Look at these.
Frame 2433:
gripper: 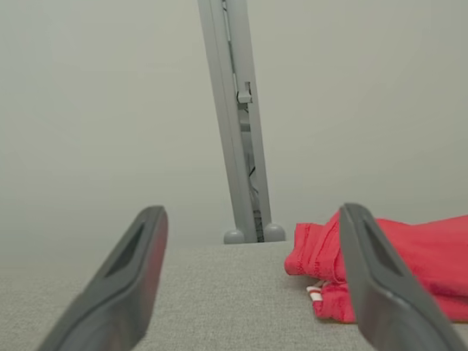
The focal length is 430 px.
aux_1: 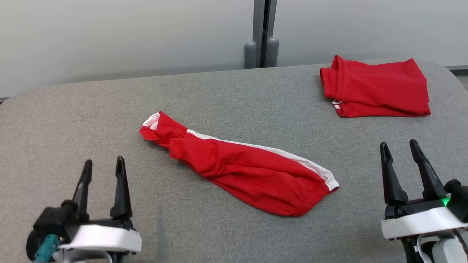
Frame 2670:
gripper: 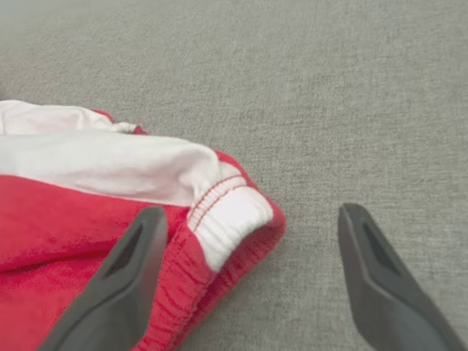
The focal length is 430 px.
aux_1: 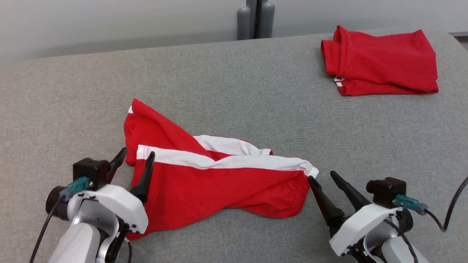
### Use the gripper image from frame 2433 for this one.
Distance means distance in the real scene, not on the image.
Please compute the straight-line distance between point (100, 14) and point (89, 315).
Just about 688 millimetres.

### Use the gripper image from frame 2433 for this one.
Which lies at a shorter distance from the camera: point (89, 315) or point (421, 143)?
It's point (89, 315).

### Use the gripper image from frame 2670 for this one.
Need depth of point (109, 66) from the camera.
Maybe 275 millimetres.

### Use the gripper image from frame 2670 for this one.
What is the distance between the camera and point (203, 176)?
Approximately 124 millimetres.

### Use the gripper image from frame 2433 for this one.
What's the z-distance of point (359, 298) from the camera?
I'd say 85 millimetres.

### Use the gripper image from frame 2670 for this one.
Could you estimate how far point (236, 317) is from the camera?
It's about 140 millimetres away.

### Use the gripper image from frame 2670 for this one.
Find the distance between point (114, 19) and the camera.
It's about 331 millimetres away.

